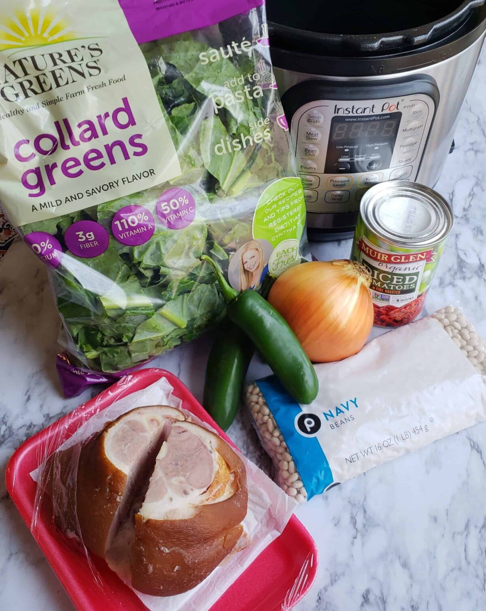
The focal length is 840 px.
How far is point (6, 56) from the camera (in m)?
0.563
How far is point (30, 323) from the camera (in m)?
0.753
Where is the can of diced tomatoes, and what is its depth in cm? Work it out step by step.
Position in the image: (400, 246)
Edge pixels: (393, 325), (406, 181)
Span in pixels = sqrt((406 - 393)^2 + (325 - 181)^2) = 145 px
Actual span ≈ 11.8 cm
Distance from the camera = focal length * actual span / span in pixels = 840 * 11.8 / 145 = 68.4 cm
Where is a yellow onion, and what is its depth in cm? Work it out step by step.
Position in the image: (327, 306)
Edge pixels: (296, 265), (358, 351)
Span in pixels = sqrt((358 - 296)^2 + (351 - 265)^2) = 106 px
Actual span ≈ 8.6 cm
Distance from the camera = focal length * actual span / span in pixels = 840 * 8.6 / 106 = 68.2 cm
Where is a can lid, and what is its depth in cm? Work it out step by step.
Position in the image: (406, 214)
Edge pixels: (361, 203), (453, 224)
Span in pixels = sqrt((453 - 361)^2 + (224 - 203)^2) = 94 px
Actual span ≈ 7.6 cm
Distance from the camera = focal length * actual span / span in pixels = 840 * 7.6 / 94 = 67.9 cm
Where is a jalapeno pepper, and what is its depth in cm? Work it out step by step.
Position in the image: (270, 339)
Edge pixels: (204, 255), (316, 396)
Span in pixels = sqrt((316 - 204)^2 + (396 - 255)^2) = 180 px
Actual span ≈ 14.1 cm
Distance from the camera = focal length * actual span / span in pixels = 840 * 14.1 / 180 = 65.8 cm
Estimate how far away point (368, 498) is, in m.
0.655
